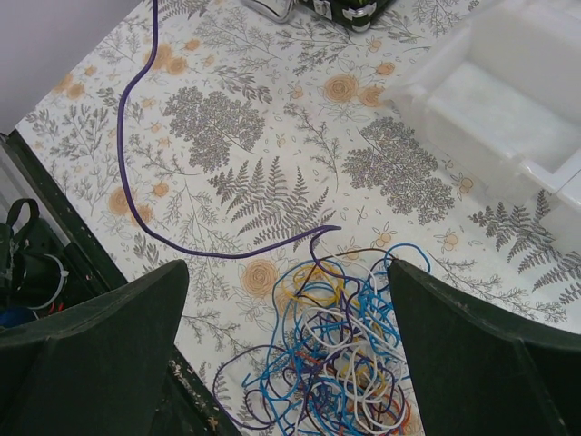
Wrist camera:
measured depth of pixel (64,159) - 49.9 centimetres
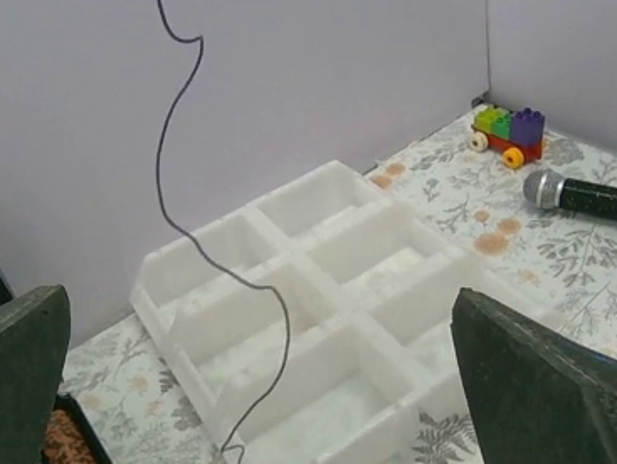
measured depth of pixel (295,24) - 81.9 centimetres
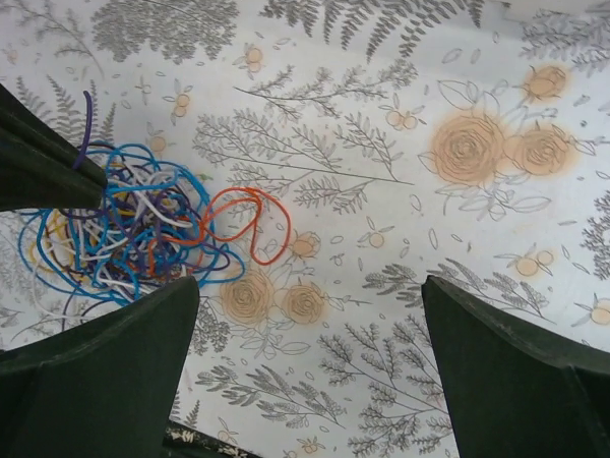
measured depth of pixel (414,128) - 24.7 centimetres
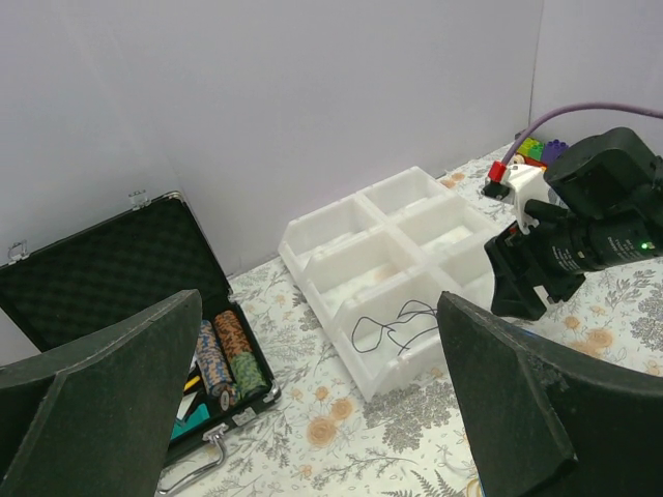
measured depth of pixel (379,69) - 72.3 centimetres
